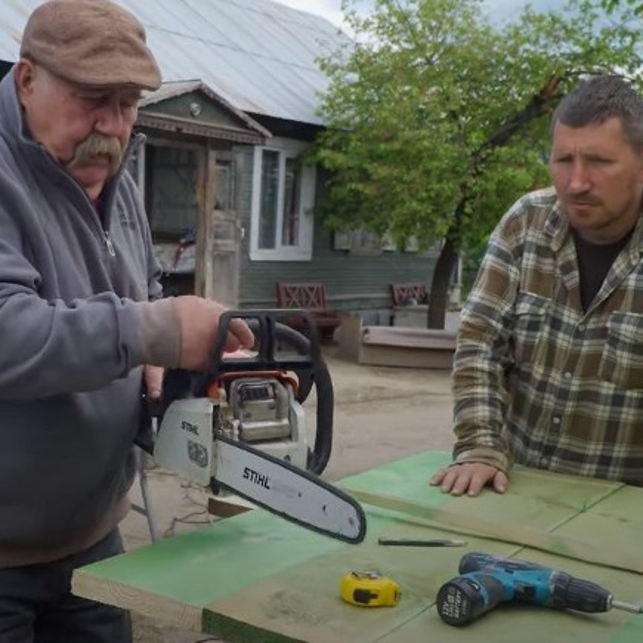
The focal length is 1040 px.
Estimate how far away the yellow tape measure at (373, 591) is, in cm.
169.4
